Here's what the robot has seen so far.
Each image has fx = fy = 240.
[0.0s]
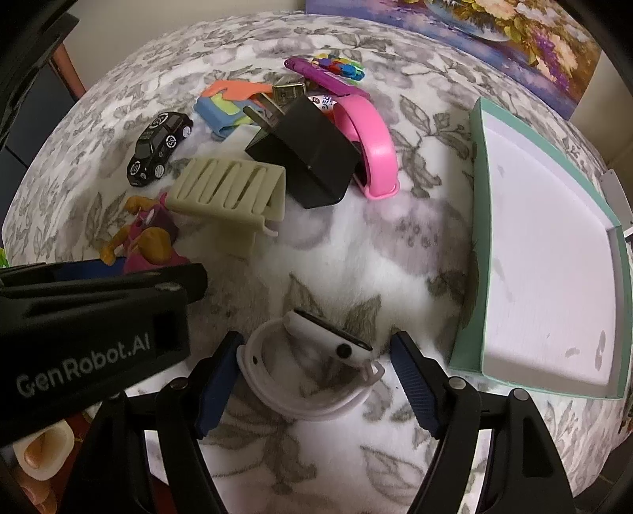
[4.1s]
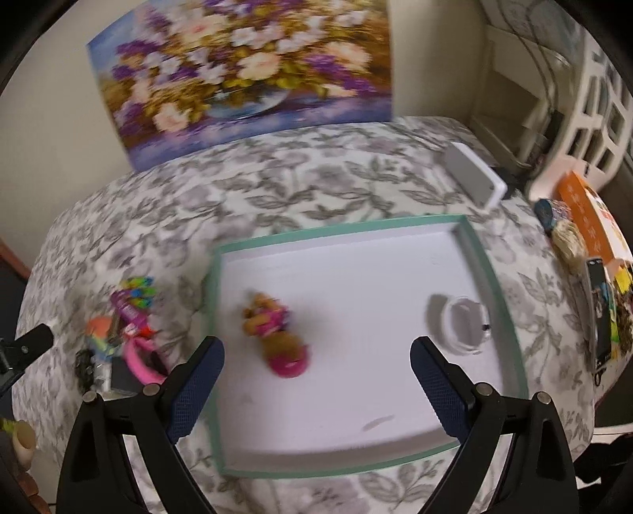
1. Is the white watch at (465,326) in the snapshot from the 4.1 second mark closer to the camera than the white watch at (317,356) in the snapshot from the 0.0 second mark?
Nope
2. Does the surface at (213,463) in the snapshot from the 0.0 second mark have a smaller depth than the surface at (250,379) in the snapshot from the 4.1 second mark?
Yep
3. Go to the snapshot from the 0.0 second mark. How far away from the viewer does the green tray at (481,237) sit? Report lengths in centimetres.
11.0
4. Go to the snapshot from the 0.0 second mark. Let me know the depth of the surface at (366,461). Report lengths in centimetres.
9.6
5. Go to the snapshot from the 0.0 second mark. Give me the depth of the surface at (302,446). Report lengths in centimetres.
9.9
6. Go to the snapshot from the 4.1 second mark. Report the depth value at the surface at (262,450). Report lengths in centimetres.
17.0
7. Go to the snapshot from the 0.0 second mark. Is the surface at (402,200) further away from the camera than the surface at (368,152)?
Yep
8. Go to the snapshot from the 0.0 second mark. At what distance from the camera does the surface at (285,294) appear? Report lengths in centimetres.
12.1
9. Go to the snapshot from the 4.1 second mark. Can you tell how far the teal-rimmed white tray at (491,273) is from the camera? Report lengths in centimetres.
20.7
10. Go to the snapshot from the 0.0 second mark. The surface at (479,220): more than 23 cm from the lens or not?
Nope
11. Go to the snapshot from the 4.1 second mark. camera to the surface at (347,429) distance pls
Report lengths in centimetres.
17.6
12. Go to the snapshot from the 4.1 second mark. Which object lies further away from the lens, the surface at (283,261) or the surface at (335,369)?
surface at (283,261)
